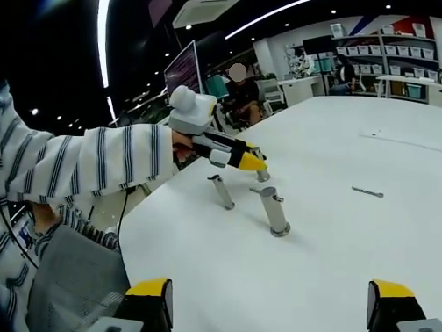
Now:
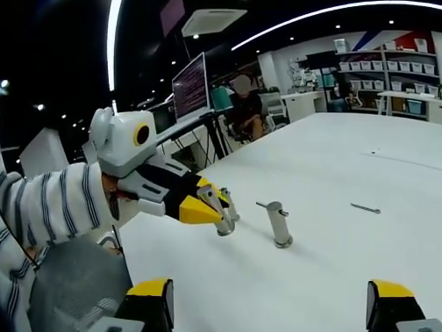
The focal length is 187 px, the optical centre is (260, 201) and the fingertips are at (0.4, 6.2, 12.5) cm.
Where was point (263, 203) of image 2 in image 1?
[256, 189]
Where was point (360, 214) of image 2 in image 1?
[360, 198]
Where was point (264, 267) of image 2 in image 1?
[260, 256]
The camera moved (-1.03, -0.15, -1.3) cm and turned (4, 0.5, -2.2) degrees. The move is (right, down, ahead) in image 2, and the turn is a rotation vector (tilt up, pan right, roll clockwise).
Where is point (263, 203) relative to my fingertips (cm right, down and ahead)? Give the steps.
In image 1: (256, 189)
Lens distortion: small
Corrected for the turn = (256, 189) rotated by (-4, -0.5, 2.2) degrees = (255, 202)
Parallax in x = 255 - 263 = -8 px, too small to triangulate
Depth: about 35.6 cm
Right of the camera = (x - centre x) * depth / focal length = (263 - 260) * 35.6 / 187 = 0.6 cm
Down from the camera = (y - centre y) * depth / focal length = (203 - 201) * 35.6 / 187 = 0.4 cm
Offset = (right, down, depth) - fingertips = (0.6, 0.4, 35.6) - (0.4, 6.2, 12.5) = (0.2, -5.8, 23.1) cm
Between the fingers? no
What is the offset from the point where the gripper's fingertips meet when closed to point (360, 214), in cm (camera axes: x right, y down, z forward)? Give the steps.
In image 1: (360, 198)
Lens distortion: too large to triangulate
Depth: about 25.9 cm
Right of the camera: about 15.5 cm
Down from the camera: about 2.1 cm
Offset = (right, down, depth) - fingertips = (15.5, 2.1, 25.9) - (0.4, 6.2, 12.5) = (15.1, -4.1, 13.4) cm
Between the fingers? no
